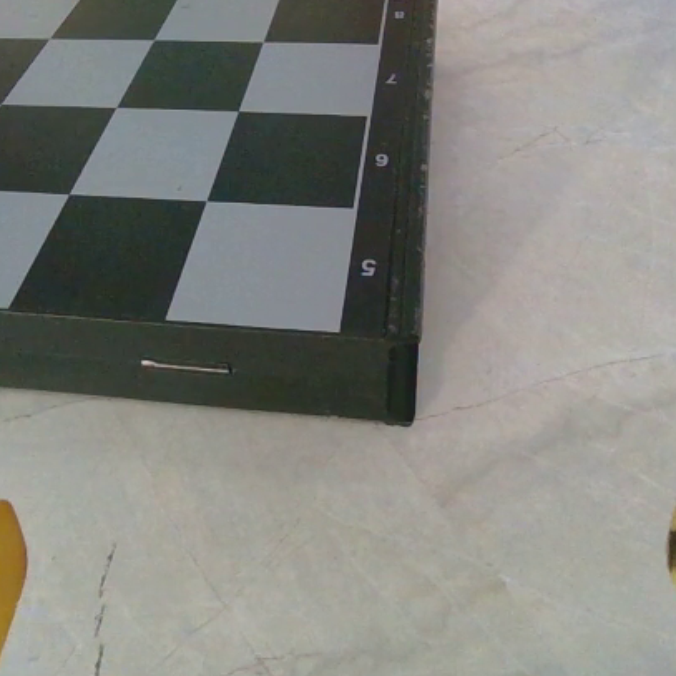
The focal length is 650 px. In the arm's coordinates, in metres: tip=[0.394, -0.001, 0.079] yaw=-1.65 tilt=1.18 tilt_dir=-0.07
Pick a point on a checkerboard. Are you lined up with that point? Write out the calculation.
Checkerboard: pixel (135, 148)
Spot straight below the gripper: (354, 644)
Gap right in the picture ≈ -0.061 m
Gap up in the picture ≈ 0.122 m
Picture right, in the arm's axes = (cos(yaw), sin(yaw)) = (cos(-1.65), sin(-1.65)) = (-0.079, -0.997)
Picture up, in the arm's axes = (-sin(yaw), cos(yaw)) = (0.997, -0.079)
Move = gap right × picture right + gap up × picture up = -0.061 × (-0.079, -0.997) + 0.122 × (0.997, -0.079) = (0.126, 0.051) m
Goal = tip + move = (0.394, -0.001) + (0.126, 0.051) = (0.520, 0.050) m
Distance to move = √(0.126² + 0.051²) = 0.136 m
Lined up (within 0.02 m)? 0.136 ≥ 0.02, so no
